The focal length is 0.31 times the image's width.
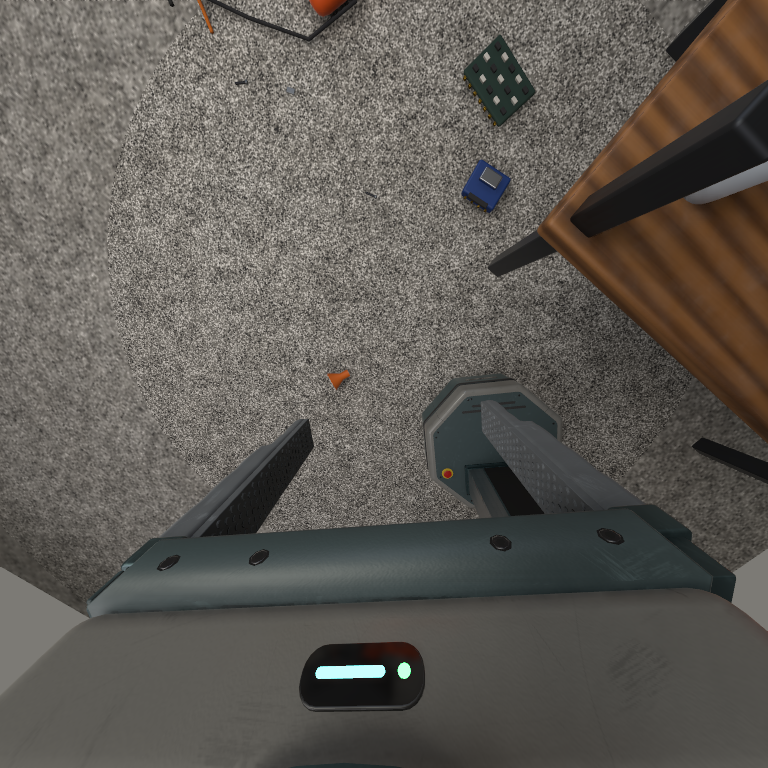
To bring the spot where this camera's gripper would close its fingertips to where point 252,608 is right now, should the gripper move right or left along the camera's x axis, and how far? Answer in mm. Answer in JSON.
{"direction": "left", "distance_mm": 35}

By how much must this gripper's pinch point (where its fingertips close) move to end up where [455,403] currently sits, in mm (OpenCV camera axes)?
(280, 48, 885)

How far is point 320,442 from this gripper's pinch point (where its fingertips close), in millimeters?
1315

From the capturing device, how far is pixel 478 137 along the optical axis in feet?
3.592

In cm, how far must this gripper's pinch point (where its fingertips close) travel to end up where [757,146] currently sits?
40.0

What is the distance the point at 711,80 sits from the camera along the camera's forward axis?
40.9 centimetres

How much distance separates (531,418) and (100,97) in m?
2.220

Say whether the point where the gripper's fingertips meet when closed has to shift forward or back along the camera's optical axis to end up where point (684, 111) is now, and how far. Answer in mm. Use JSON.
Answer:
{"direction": "forward", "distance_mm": 213}

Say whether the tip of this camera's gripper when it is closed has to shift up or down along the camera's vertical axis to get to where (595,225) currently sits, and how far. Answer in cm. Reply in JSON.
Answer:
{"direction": "up", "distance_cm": 28.3}

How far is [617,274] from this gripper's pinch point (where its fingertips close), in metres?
0.533

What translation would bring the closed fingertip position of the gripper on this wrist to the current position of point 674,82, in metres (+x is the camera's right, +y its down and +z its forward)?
(0.433, -0.489, 0.206)

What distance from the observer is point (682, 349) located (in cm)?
50.4

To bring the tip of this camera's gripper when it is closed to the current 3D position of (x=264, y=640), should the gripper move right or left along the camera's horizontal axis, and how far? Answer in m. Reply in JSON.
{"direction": "left", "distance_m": 0.029}

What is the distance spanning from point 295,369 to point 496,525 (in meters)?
1.378

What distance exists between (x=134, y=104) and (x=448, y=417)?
1.843 metres

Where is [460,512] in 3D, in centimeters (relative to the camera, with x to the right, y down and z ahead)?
(42.2, 71.0, 149.7)

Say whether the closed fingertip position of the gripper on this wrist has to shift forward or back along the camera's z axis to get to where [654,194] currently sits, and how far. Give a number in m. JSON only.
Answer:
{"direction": "forward", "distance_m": 0.123}

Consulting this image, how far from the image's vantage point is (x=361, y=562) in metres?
0.062

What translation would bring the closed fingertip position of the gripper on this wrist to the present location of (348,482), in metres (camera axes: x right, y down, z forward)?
(-0.203, 0.511, 1.284)

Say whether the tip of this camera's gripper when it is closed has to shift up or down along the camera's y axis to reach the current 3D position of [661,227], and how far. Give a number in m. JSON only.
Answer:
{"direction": "up", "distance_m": 0.294}
